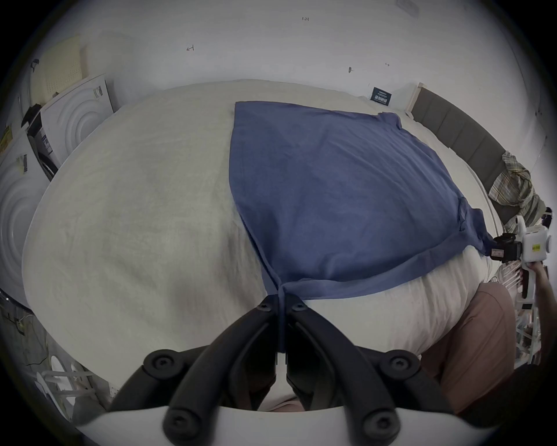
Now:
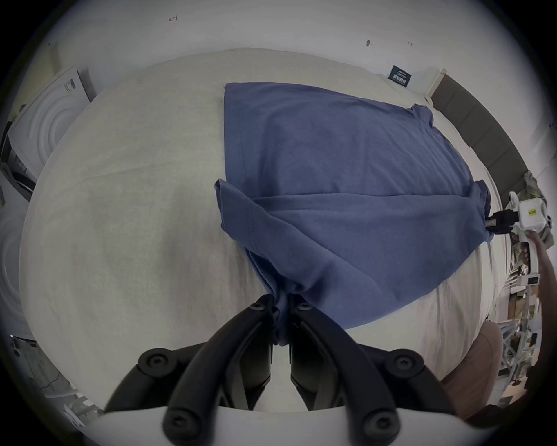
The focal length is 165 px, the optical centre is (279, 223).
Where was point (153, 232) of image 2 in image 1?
[192, 164]
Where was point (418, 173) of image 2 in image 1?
[374, 150]
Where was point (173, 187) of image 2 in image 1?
[206, 147]
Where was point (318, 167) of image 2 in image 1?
[293, 141]
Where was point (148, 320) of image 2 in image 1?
[175, 205]
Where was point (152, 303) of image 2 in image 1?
[182, 195]
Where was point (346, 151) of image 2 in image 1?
[313, 135]
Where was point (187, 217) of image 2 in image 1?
[215, 158]
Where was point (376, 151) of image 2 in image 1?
[336, 136]
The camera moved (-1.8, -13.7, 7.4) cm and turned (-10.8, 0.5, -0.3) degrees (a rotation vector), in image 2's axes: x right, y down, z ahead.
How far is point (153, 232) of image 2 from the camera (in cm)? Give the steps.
Match in image 1: (192, 164)
Lens distortion: too large to triangulate
Depth by eye ~ 12.3 cm
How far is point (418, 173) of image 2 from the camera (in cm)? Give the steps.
Match in image 1: (374, 150)
Lens distortion: too large to triangulate
Depth by eye ~ 20.1 cm
